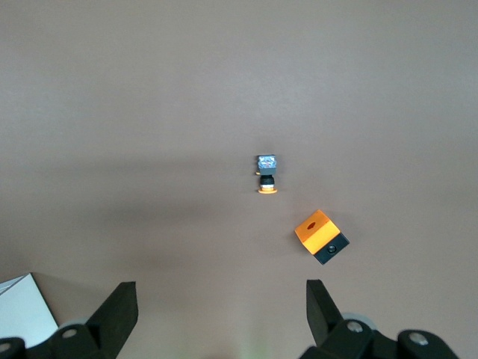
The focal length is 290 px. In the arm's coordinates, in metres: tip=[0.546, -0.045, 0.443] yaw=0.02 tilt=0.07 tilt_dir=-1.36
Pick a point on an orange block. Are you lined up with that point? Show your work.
Orange block: at (317, 231)
Where the gripper would land: (230, 170)
Gap right in the image ≈ 0.168 m
Gap up in the image ≈ -0.111 m
Image right, in the arm's axes = (cos(yaw), sin(yaw)) = (cos(0.02), sin(0.02)) = (1.000, 0.020)
Image up, in the arm's axes = (-sin(yaw), cos(yaw)) = (-0.020, 1.000)
Move = gap right × image right + gap up × image up = 0.168 × (1.000, 0.020) + (-0.111) × (-0.020, 1.000) = (0.170, -0.108) m
Goal = tip + move = (0.546, -0.045) + (0.170, -0.108) = (0.716, -0.153) m
Distance to move = √(0.170² + (-0.108)²) = 0.201 m
Lined up (within 0.02 m)? 0.201 ≥ 0.02, so no
